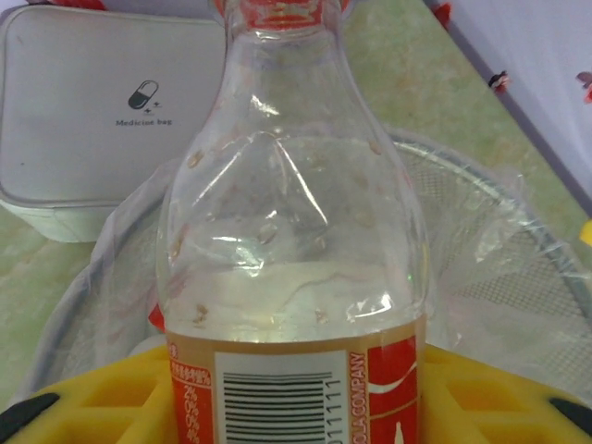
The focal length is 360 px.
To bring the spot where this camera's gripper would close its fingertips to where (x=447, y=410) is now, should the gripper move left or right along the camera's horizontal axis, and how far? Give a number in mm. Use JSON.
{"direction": "right", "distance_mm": 24}

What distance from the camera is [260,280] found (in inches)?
2.66

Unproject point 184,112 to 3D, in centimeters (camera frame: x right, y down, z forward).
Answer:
(-11.5, -11.3, 37.3)

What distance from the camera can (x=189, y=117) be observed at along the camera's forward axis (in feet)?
1.22

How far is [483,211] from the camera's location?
8.18 inches

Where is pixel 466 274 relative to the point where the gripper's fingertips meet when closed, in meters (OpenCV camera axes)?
(0.108, 0.004, 0.136)

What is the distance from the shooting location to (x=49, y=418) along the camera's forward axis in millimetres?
57

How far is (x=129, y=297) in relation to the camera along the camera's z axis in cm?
13.8

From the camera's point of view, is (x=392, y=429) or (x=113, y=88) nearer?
(x=392, y=429)

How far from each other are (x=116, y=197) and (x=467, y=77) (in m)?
0.60

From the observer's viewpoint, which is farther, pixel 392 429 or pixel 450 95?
pixel 450 95

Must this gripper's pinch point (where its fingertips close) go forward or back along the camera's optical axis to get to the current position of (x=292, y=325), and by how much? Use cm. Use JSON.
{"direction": "back", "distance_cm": 3.7}

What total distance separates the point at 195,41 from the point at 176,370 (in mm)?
419

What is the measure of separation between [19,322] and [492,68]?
815 millimetres

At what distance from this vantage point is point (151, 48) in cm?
38.6

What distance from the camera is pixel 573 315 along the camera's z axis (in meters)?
0.19

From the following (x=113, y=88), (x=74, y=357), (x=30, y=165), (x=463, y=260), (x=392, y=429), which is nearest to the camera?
(x=392, y=429)

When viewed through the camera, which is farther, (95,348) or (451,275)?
(451,275)

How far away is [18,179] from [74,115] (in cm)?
7.8

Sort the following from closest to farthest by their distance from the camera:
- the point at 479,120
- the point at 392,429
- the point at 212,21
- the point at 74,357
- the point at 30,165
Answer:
the point at 392,429, the point at 74,357, the point at 30,165, the point at 212,21, the point at 479,120

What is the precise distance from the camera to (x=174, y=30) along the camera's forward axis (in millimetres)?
399

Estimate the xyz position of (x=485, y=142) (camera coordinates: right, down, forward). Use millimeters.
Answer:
(312, -130, 595)

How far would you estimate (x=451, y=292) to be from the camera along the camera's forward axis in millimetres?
239

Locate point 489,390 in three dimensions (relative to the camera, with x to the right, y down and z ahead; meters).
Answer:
(0.037, 0.033, 0.069)

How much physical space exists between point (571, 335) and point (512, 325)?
2.9 cm

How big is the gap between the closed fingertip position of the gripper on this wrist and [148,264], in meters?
0.08

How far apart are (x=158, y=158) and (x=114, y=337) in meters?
0.25
